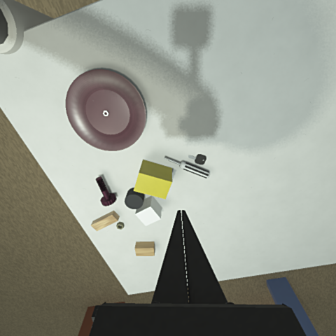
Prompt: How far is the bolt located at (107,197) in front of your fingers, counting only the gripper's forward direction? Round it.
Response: 24 cm

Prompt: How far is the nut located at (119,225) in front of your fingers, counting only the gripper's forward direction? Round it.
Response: 26 cm

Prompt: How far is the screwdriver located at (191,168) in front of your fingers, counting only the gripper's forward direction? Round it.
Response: 24 cm

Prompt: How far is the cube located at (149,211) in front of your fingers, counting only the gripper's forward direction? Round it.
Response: 22 cm

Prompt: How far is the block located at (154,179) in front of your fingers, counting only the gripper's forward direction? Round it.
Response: 20 cm

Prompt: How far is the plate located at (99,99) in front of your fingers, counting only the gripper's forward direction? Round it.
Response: 25 cm

